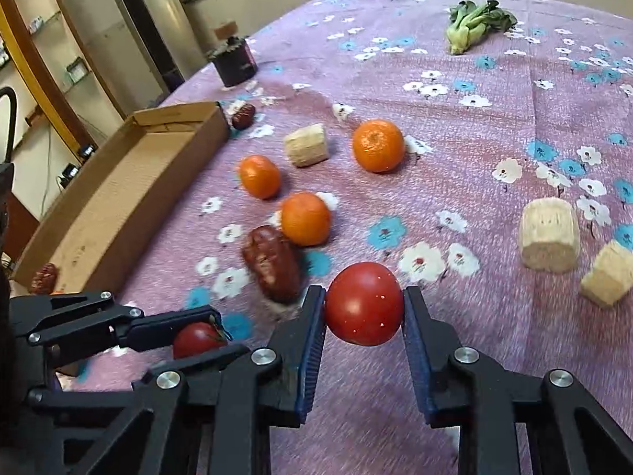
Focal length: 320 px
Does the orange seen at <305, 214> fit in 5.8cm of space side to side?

Yes

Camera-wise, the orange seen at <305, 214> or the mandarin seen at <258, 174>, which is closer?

The orange

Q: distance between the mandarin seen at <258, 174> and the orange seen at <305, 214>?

2.3in

